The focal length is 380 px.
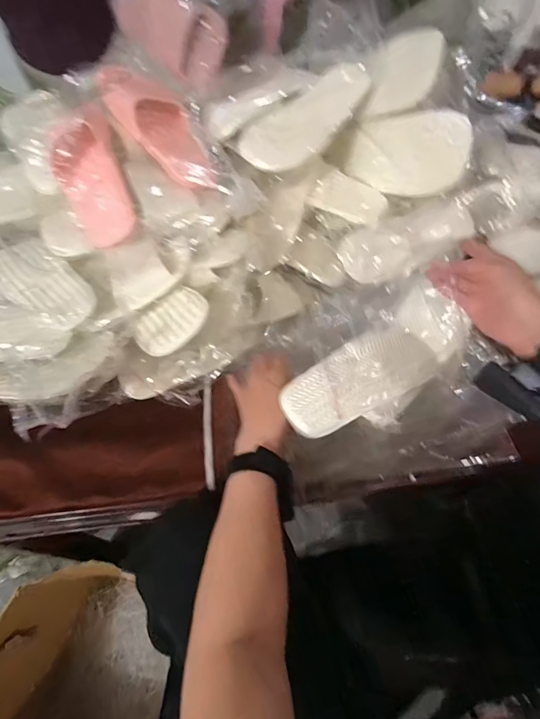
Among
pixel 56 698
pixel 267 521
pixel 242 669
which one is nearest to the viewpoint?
pixel 242 669

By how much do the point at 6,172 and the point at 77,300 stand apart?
0.26 meters

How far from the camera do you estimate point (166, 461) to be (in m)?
0.54

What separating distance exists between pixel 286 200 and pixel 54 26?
660 millimetres

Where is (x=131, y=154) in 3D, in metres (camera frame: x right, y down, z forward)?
(-0.205, -0.305, 0.566)

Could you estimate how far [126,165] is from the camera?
56.4 centimetres

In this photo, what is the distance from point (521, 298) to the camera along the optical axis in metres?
0.38

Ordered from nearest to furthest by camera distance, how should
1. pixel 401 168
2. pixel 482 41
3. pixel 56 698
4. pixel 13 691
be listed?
pixel 401 168 → pixel 13 691 → pixel 56 698 → pixel 482 41

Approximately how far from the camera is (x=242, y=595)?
0.30m

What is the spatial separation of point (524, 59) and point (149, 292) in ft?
4.09

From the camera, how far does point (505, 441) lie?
20.39 inches

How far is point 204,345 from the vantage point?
58.9cm

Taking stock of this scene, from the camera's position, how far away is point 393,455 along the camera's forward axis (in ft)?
1.74

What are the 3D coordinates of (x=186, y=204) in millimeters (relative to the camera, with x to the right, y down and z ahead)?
(-124, -233, 571)

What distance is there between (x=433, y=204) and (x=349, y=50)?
1.049 feet

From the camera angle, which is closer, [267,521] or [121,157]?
[267,521]

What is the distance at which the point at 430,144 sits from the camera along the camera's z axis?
0.56 meters

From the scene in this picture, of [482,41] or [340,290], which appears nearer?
[340,290]

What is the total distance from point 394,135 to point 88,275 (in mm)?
507

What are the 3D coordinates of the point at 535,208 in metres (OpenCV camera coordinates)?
(0.432, -0.245, 0.619)

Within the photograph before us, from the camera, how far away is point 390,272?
628 millimetres

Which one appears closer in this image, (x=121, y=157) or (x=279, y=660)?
(x=279, y=660)

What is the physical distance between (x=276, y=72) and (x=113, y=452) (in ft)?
2.20
